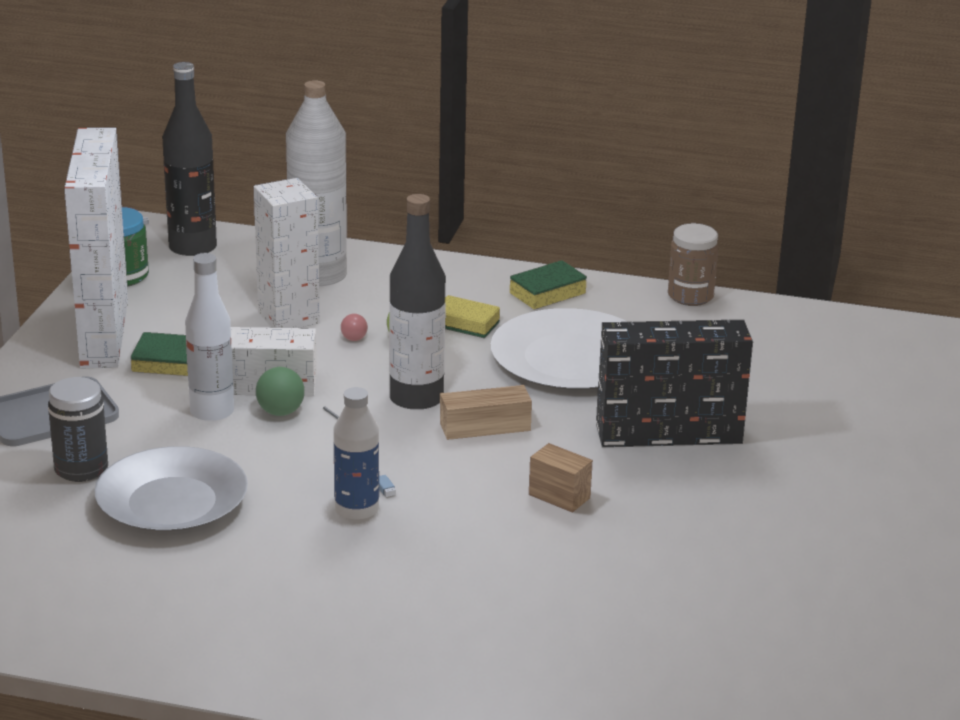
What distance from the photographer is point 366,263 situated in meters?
3.197

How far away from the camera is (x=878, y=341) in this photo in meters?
3.016

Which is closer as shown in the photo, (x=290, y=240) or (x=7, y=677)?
(x=7, y=677)

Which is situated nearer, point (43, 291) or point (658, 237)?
point (43, 291)

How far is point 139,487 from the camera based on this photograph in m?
2.627

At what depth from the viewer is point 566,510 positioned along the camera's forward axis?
261.1 centimetres

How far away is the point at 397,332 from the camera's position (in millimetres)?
2769

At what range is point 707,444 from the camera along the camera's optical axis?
9.036 ft

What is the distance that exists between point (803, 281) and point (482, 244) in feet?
2.932

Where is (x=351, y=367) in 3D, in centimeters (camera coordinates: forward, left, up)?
(291.4, 18.2, -1.1)

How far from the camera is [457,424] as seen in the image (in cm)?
274.3

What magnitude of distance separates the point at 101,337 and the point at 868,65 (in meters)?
4.040

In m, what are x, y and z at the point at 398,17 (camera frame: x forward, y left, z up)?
(6.684, 0.265, 1.115)

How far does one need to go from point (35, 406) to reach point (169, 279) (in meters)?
0.408

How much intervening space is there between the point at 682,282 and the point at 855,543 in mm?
642

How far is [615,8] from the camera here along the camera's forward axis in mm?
6804

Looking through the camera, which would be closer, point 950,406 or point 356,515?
point 356,515
